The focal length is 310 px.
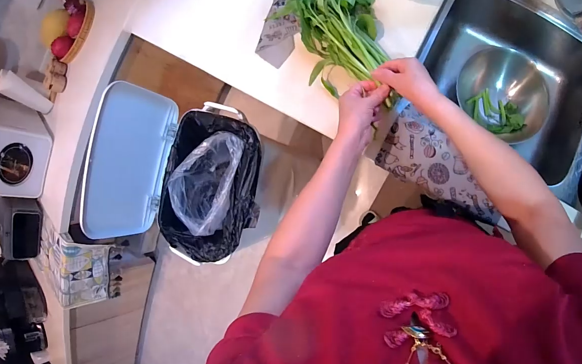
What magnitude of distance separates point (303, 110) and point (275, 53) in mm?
144

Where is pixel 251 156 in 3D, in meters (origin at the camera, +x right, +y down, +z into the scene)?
(-0.093, -0.057, 0.714)

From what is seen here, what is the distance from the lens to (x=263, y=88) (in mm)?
621

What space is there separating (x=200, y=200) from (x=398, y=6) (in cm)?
75.8

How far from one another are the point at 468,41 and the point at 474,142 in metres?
0.478

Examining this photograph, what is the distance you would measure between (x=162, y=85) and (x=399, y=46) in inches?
37.73

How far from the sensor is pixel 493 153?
0.326 m

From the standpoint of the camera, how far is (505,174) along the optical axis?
0.312 meters

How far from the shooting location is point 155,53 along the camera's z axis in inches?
39.34

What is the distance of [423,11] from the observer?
0.510 metres

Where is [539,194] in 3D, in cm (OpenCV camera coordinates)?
(29.5, 2.5, 28.5)

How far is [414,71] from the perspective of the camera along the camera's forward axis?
0.392 metres

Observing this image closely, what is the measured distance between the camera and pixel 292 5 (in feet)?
1.786

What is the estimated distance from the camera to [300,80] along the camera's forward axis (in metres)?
0.598

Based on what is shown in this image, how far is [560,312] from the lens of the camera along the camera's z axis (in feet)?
0.457

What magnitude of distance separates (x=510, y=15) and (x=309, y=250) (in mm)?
760

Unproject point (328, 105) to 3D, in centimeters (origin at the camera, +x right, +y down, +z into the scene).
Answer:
(7.1, -14.8, 58.6)
